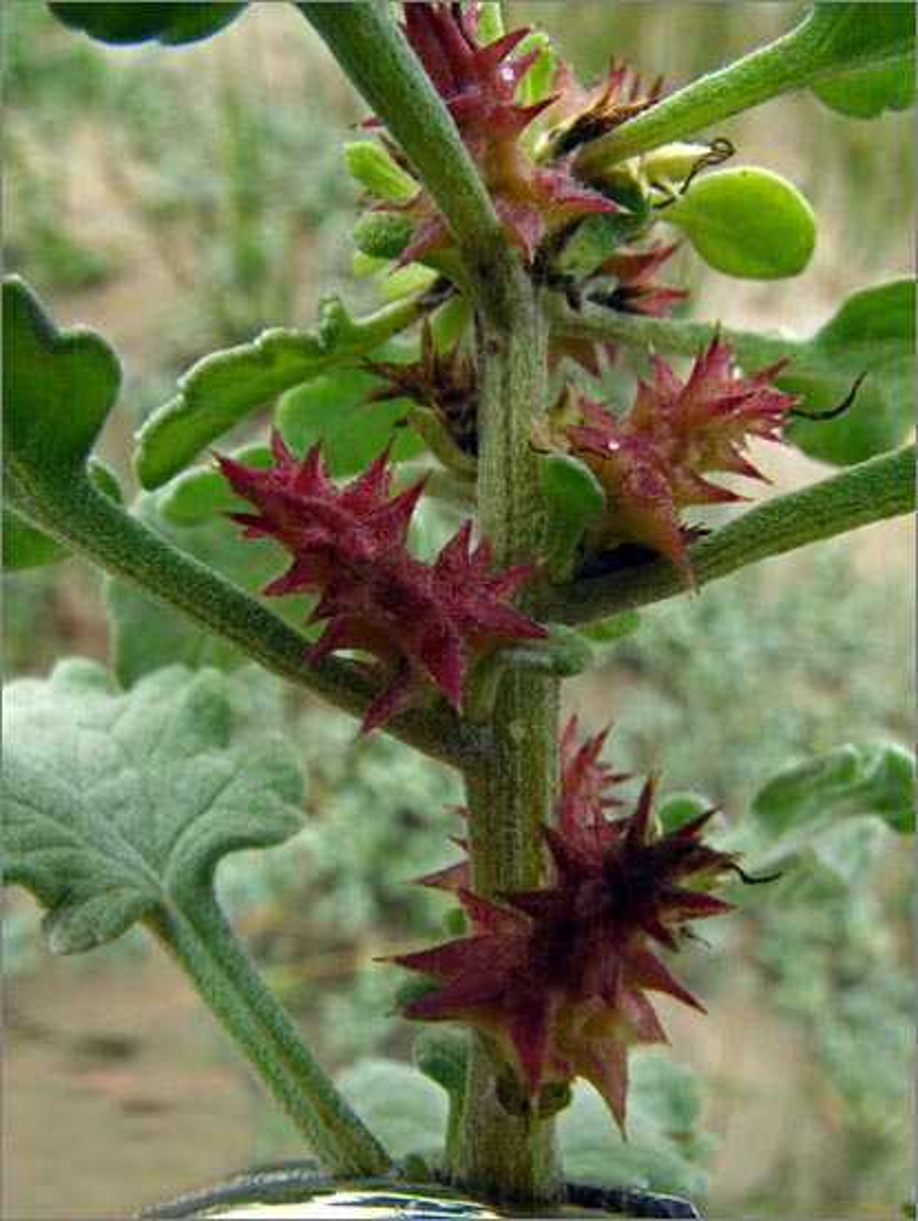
Question: If you stretched a string from the plant stem at pixel (514, 739) straight to the spiky seed pod at pixel (576, 936), how long would it be?
Answer: 0.3 in.

Question: The spiky seed pod at pixel (576, 936) — depth?
Answer: 2.9 in.

